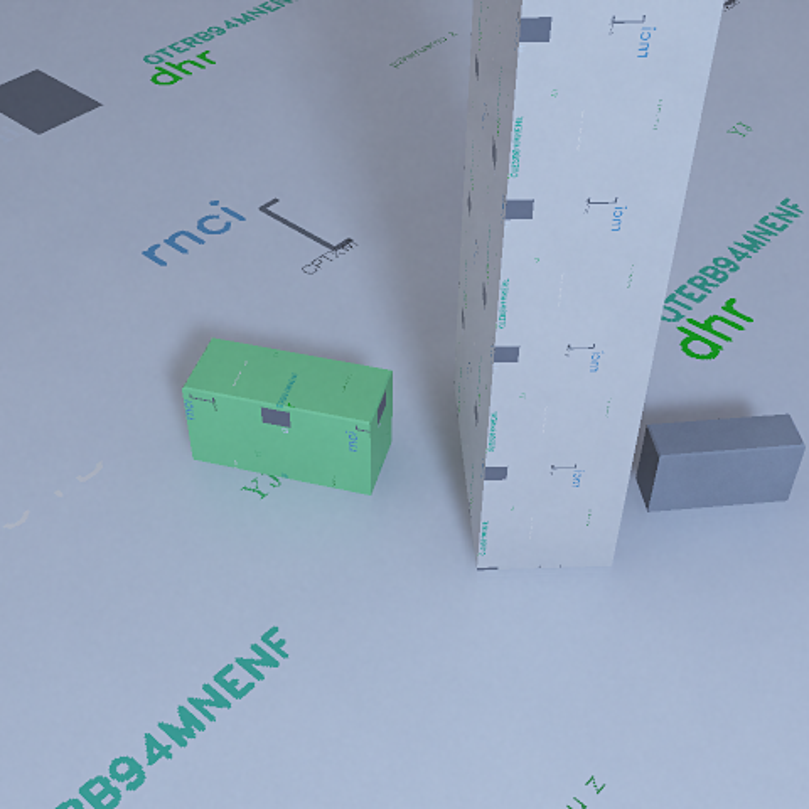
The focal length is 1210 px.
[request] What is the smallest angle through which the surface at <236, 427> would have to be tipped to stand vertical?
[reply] 0 degrees.
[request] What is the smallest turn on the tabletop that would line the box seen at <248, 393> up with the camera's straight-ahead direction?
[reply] 76 degrees.
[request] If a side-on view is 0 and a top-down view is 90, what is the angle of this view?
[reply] 43 degrees.
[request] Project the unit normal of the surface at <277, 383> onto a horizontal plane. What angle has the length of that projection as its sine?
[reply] 0 degrees.
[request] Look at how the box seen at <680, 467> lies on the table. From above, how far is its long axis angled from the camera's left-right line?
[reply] 7 degrees.
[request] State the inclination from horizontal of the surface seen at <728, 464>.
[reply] 90 degrees.
